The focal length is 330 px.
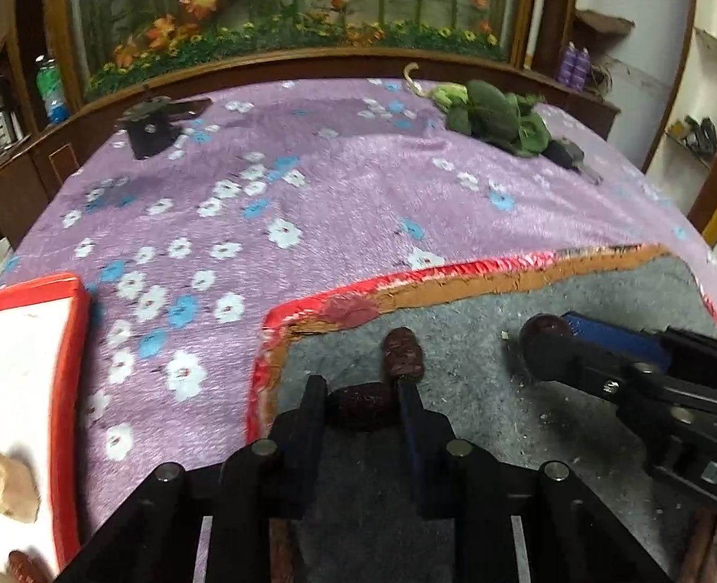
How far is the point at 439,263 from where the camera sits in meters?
0.193

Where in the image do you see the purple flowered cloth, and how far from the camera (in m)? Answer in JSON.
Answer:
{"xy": [311, 180], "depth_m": 0.253}

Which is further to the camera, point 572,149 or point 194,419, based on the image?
point 572,149

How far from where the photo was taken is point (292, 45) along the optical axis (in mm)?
906

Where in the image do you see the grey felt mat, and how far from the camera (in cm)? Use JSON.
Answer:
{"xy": [471, 420], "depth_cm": 12.7}

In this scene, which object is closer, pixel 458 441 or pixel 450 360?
pixel 458 441

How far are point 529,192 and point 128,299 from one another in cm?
33.0

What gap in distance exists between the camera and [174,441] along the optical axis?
0.120 meters

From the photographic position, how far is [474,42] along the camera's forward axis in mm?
979

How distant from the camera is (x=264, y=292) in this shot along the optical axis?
0.178 metres

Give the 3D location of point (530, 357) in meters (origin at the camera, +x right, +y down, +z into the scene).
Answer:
(0.066, 0.025, 0.111)

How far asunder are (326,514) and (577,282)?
19.7cm

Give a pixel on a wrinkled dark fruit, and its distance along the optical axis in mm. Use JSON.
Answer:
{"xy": [359, 406], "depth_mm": 120}

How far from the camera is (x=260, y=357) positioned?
142 mm

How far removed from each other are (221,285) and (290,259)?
0.044m

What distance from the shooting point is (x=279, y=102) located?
0.401 meters

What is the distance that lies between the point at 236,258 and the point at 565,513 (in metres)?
0.203

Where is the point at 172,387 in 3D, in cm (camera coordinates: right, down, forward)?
(-9.2, 4.6, 13.8)

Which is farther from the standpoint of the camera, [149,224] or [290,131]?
[290,131]

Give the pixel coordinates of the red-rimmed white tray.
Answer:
[75, 366]

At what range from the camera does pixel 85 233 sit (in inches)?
8.59
